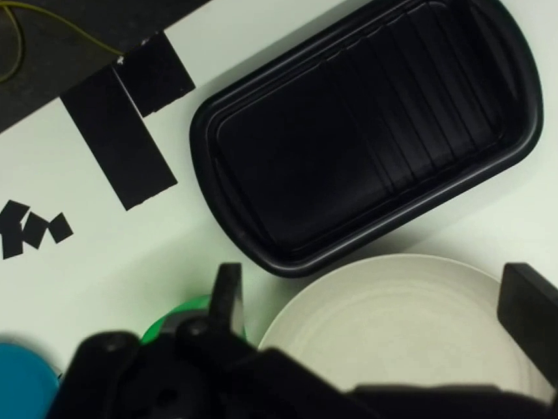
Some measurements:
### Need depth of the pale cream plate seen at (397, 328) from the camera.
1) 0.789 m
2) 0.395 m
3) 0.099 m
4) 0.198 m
2)

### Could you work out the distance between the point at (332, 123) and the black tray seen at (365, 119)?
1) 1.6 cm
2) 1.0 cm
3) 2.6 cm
3)

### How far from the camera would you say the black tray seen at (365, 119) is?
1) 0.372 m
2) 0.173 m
1)

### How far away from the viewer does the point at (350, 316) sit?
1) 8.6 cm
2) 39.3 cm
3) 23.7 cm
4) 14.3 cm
2)

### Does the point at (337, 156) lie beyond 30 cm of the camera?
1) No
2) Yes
2)

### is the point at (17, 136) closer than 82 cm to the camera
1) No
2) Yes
2)

